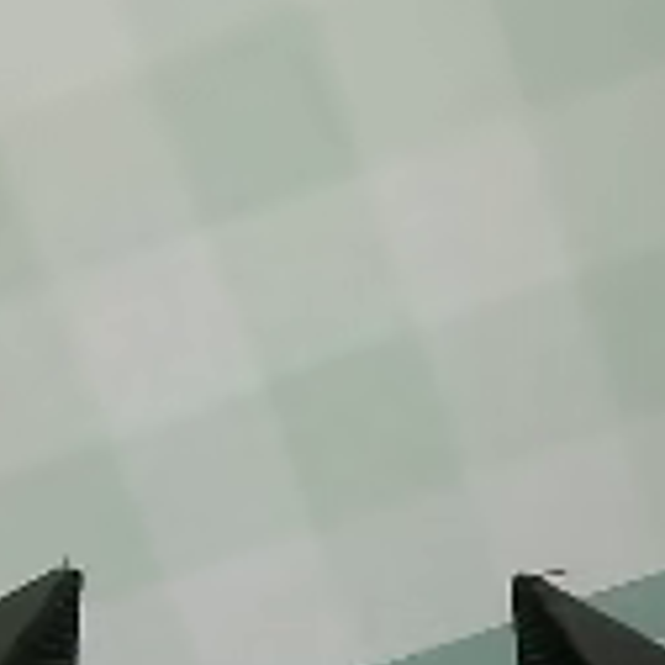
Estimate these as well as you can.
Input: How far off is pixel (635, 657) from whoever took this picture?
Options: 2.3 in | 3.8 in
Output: 3.8 in
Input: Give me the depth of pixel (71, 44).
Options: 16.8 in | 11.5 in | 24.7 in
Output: 11.5 in
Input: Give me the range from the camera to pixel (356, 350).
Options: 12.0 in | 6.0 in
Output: 12.0 in
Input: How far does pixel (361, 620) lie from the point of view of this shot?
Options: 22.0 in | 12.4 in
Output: 12.4 in
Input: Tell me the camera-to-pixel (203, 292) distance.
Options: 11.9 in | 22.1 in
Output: 11.9 in
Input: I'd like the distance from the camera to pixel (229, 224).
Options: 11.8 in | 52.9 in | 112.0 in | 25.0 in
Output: 11.8 in
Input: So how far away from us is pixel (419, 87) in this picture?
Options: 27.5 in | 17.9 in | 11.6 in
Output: 11.6 in
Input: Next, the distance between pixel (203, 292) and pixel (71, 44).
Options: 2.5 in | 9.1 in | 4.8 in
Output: 2.5 in
